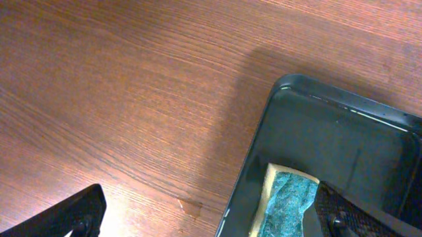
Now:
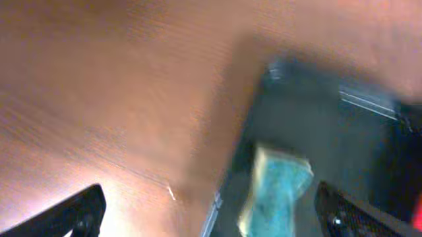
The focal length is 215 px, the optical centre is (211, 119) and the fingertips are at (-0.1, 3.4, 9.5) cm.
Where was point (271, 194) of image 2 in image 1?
[281, 211]
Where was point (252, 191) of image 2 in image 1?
[261, 208]
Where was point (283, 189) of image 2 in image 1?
[294, 207]
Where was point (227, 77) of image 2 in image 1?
[237, 91]
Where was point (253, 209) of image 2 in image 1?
[263, 227]
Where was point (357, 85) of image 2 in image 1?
[368, 103]
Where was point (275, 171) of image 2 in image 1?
[286, 188]
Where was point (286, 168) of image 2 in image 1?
[297, 186]
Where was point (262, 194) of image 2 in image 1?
[272, 212]
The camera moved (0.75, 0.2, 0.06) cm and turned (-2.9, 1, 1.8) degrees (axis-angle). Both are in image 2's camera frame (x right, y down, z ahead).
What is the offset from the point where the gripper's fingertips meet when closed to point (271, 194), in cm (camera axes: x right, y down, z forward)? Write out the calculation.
Match in image 1: (281, 211)
Lens distortion: small
With the camera's turn undone = (281, 211) rotated by (2.9, -1, -1.8) degrees = (278, 196)
Parallax in x = 278 - 271 = 7 px, too small to triangulate
Depth ≈ 22.3 cm
Right of the camera = (x - centre x) × depth / focal length = (271 - 211) × 22.3 / 215 = 6.2 cm
Down from the camera = (y - centre y) × depth / focal length = (194 - 119) × 22.3 / 215 = 7.8 cm
Offset = (right, down, depth) - fingertips = (6.2, 7.8, 22.3) - (-0.1, 3.4, 9.5) = (6.3, 4.4, 12.8) cm
Between the fingers? no
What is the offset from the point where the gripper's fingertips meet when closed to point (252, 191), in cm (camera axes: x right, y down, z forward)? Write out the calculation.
Match in image 1: (261, 208)
Lens distortion: small
With the camera's turn undone = (261, 208) rotated by (2.9, -1, -1.8) degrees = (259, 194)
Parallax in x = 259 - 252 = 7 px, too small to triangulate
Depth ≈ 24.2 cm
Right of the camera = (x - centre x) × depth / focal length = (252 - 211) × 24.2 / 215 = 4.6 cm
Down from the camera = (y - centre y) × depth / focal length = (191 - 119) × 24.2 / 215 = 8.1 cm
Offset = (right, down, depth) - fingertips = (4.6, 8.1, 24.2) - (-0.1, 3.4, 9.5) = (4.7, 4.7, 14.7) cm
Between the fingers? no
